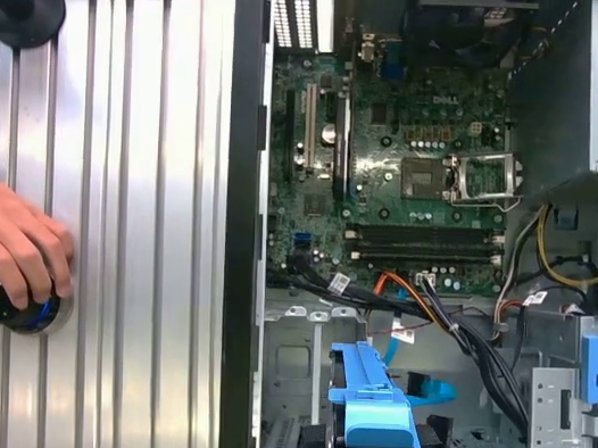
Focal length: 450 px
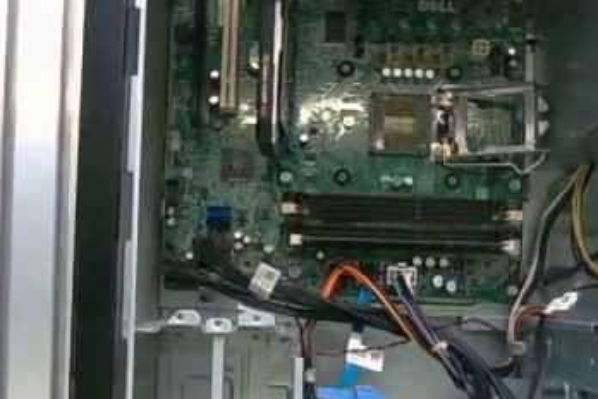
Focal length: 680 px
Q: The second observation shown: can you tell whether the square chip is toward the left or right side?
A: Right.
